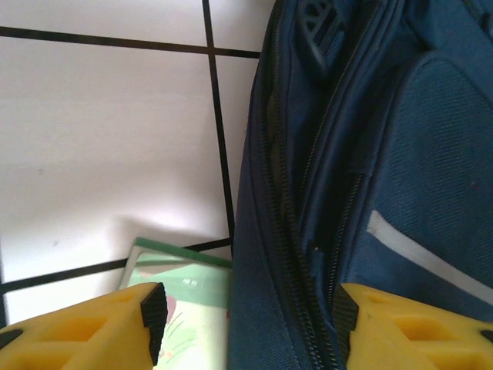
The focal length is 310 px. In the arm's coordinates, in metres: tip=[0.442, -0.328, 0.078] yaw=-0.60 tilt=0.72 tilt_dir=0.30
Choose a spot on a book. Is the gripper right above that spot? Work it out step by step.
Book: pixel (196, 279)
Where the gripper would land: (191, 268)
Gap right in the picture: about 0.003 m
Gap up in the picture: about -0.006 m
Picture right, in the arm's axes = (cos(yaw), sin(yaw)) = (cos(-0.60), sin(-0.60)) = (0.825, -0.565)
Picture up, in the arm's axes = (-sin(yaw), cos(yaw)) = (0.565, 0.825)
Move = gap right * picture right + gap up * picture up = 0.003 * (0.825, -0.565) + (-0.006) * (0.565, 0.825) = (-0.001, -0.007) m
New position = tip + move = (0.442, -0.328) + (-0.001, -0.007) = (0.441, -0.335) m
Distance to move = sqrt((-0.001)^2 + (-0.007)^2) = 0.007 m
Lined up (within 0.02 m)? 0.007 < 0.02, so yes
